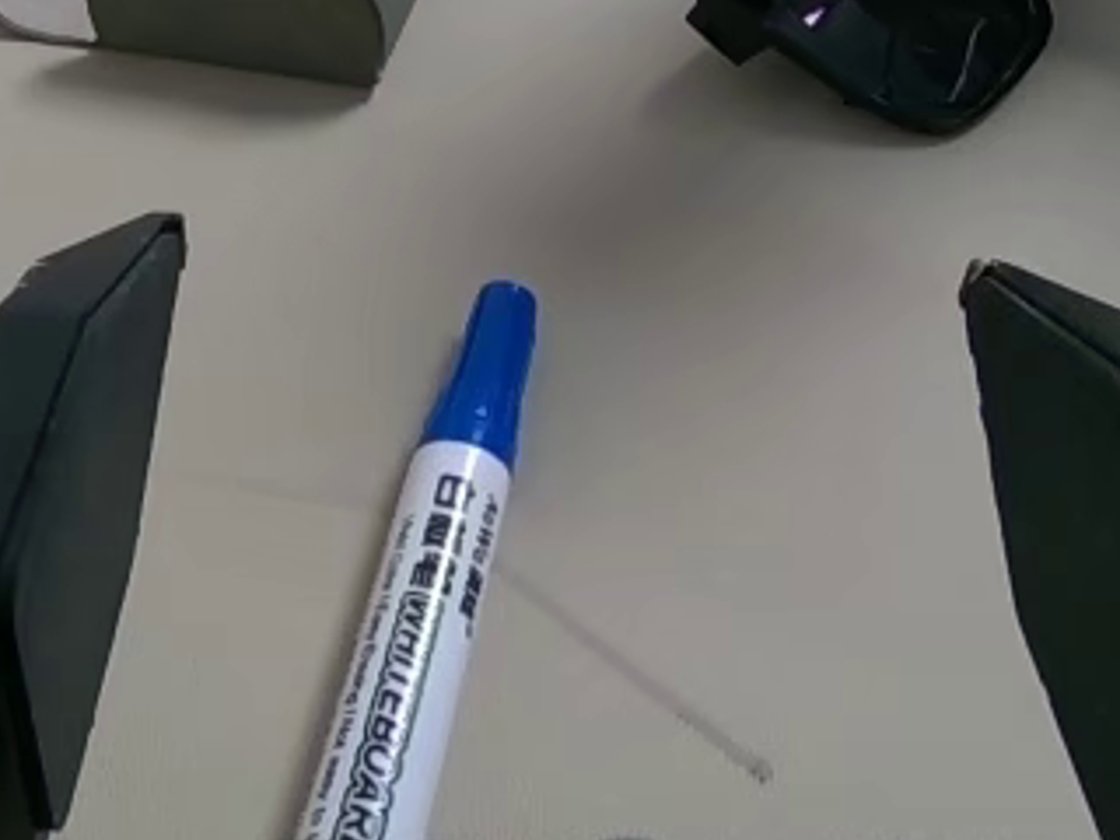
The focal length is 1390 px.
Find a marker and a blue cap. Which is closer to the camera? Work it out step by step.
Marker: pixel (369, 803), depth ≈ 15.8 cm
Blue cap: pixel (477, 411), depth ≈ 19.6 cm
Compare the depths: 15.8 < 19.6
Closer to the camera: marker
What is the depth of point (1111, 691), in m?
0.094
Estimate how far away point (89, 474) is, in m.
0.098
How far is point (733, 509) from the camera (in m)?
0.198
